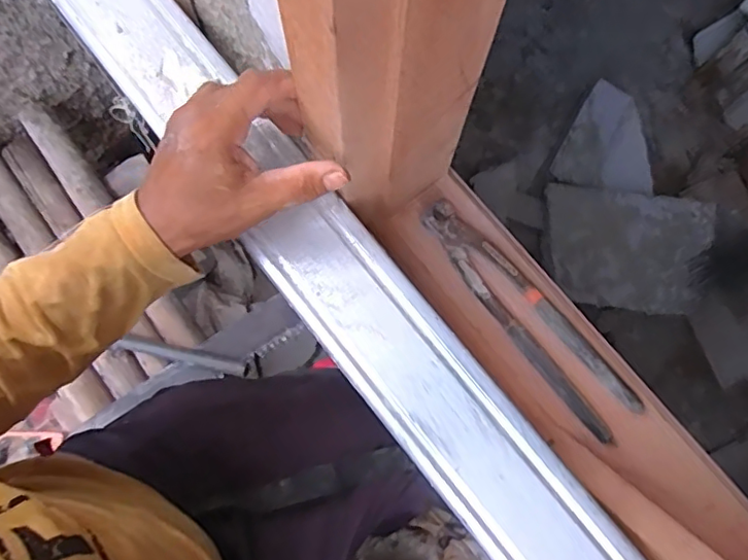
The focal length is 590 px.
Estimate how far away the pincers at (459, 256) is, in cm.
45.1
